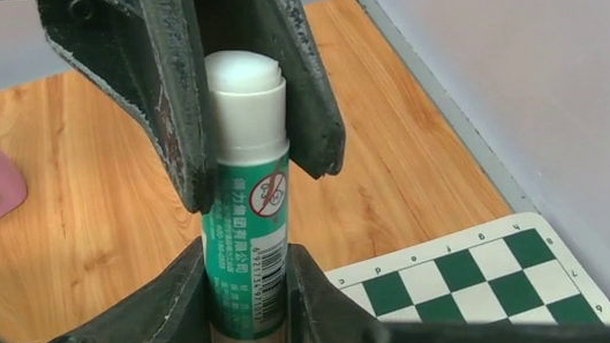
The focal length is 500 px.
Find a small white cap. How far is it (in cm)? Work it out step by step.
Pixel: (246, 83)
Edges: (242, 51), (258, 162)
Apparent size = √((258 - 242)² + (162 - 51)²) = 112 px
True size ≈ 2.0 cm
Distance = focal length × true size / apparent size = 500 × 2.0 / 112 = 8.9 cm
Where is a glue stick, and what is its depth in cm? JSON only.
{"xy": [243, 224], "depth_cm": 10.2}
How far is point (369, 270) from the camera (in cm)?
48.2
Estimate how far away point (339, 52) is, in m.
0.672
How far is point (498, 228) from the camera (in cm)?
49.6
